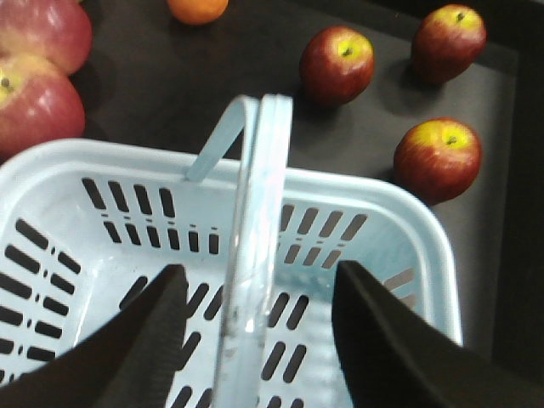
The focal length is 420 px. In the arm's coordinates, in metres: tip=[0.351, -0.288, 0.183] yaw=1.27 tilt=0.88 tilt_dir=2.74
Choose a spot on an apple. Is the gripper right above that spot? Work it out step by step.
Apple: at (337, 59)
Where the gripper would land: (254, 306)
Error right in the picture ≈ 0.100 m
Error up in the picture ≈ 0.279 m
Picture right, in the arm's axes = (cos(yaw), sin(yaw)) = (cos(1.27), sin(1.27)) = (0.296, 0.955)
Picture up, in the arm's axes = (-sin(yaw), cos(yaw)) = (-0.955, 0.296)
Move = error right × picture right + error up × picture up = 0.100 × (0.296, 0.955) + 0.279 × (-0.955, 0.296) = (-0.237, 0.178) m
Goal = tip + move = (0.351, -0.288) + (-0.237, 0.178) = (0.114, -0.110) m
Distance to move = √((-0.237)² + 0.178²) = 0.296 m
Lined up (within 0.02 m)? 0.296 ≥ 0.02, so no
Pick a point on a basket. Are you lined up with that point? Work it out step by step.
Basket: at (97, 214)
Where the gripper would land: (254, 306)
Error right in the picture ≈ -0.099 m
Error up in the picture ≈ 0.102 m
Picture right, in the arm's axes = (cos(yaw), sin(yaw)) = (cos(1.27), sin(1.27)) = (0.296, 0.955)
Picture up, in the arm's axes = (-sin(yaw), cos(yaw)) = (-0.955, 0.296)
Move = error right × picture right + error up × picture up = -0.099 × (0.296, 0.955) + 0.102 × (-0.955, 0.296) = (-0.127, -0.064) m
Goal = tip + move = (0.351, -0.288) + (-0.127, -0.064) = (0.224, -0.352) m
Distance to move = √((-0.127)² + (-0.064)²) = 0.142 m
Lined up (within 0.02 m)? 0.142 ≥ 0.02, so no
